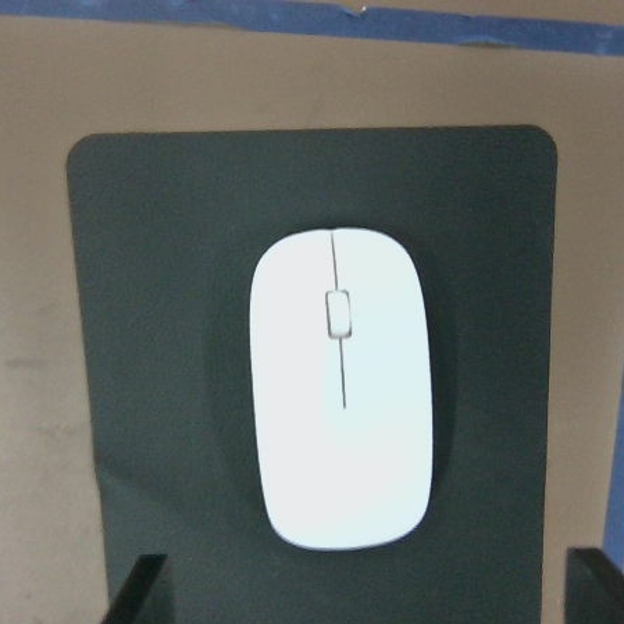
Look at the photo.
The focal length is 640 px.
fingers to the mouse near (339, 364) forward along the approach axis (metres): 0.049
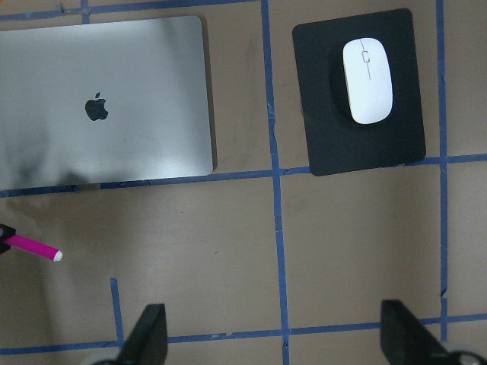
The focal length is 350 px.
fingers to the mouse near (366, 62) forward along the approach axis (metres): 0.320
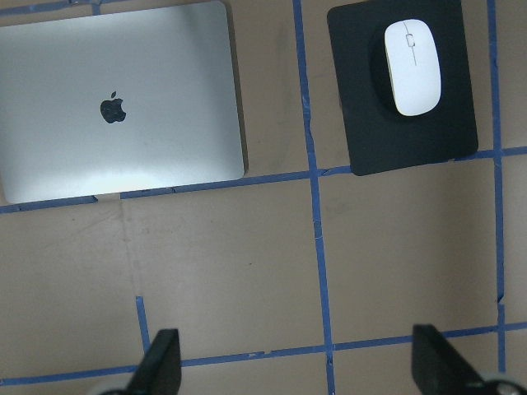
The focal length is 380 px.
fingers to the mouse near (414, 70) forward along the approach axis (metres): 0.309
